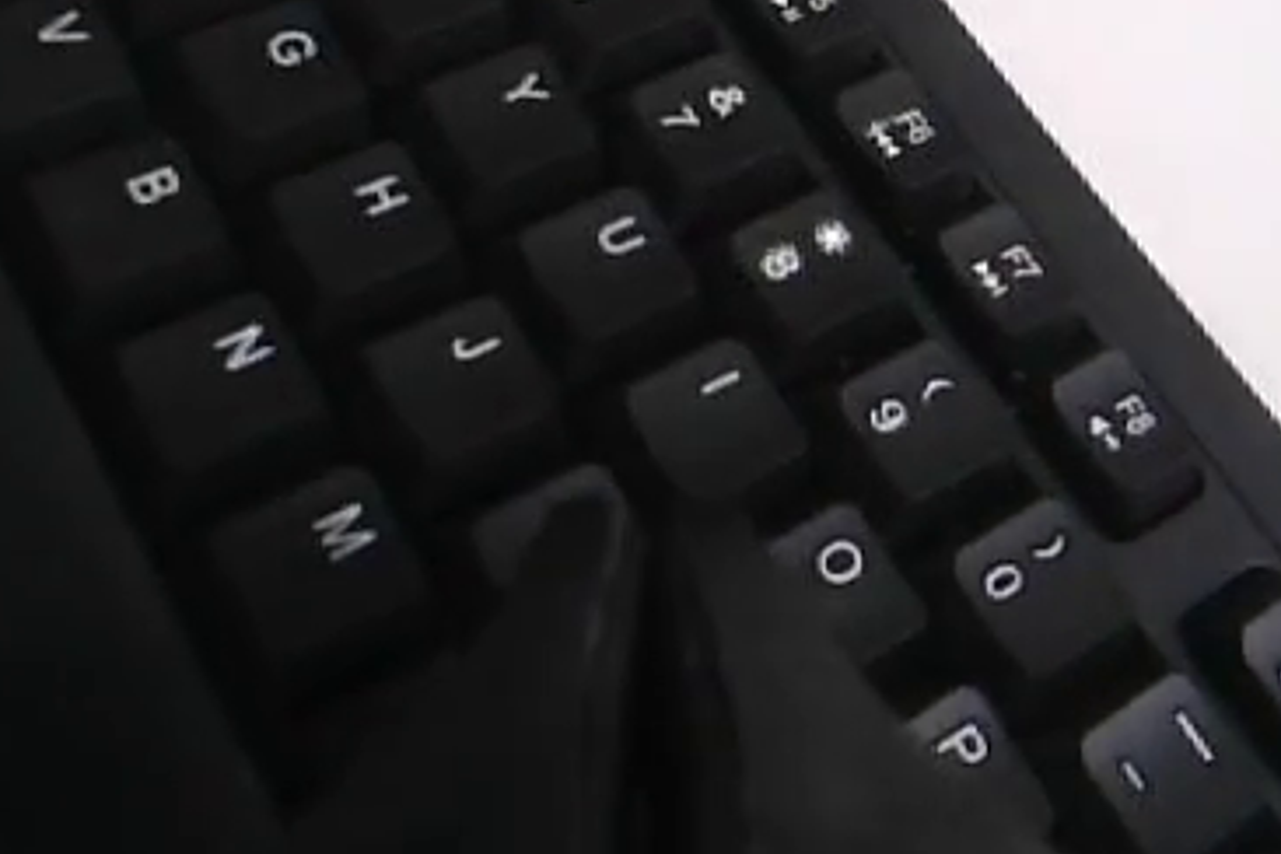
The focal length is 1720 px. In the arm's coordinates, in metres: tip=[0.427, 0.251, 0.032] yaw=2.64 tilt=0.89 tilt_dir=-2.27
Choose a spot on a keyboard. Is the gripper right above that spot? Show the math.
Keyboard: pixel (218, 75)
Spot straight below the gripper: (560, 789)
Error right in the image ≈ -0.035 m
Error up in the image ≈ 0.065 m
Image right, in the arm's axes = (cos(yaw), sin(yaw)) = (cos(2.64), sin(2.64)) = (-0.877, 0.481)
Image up, in the arm's axes = (-sin(yaw), cos(yaw)) = (-0.481, -0.877)
Move = error right × image right + error up × image up = -0.035 × (-0.877, 0.481) + 0.065 × (-0.481, -0.877) = (-0.001, -0.074) m
New position = tip + move = (0.427, 0.251) + (-0.001, -0.074) = (0.426, 0.177) m
Length of the move = √((-0.001)² + (-0.074)²) = 0.074 m
Lined up (within 0.02 m)? 0.074 ≥ 0.02, so no
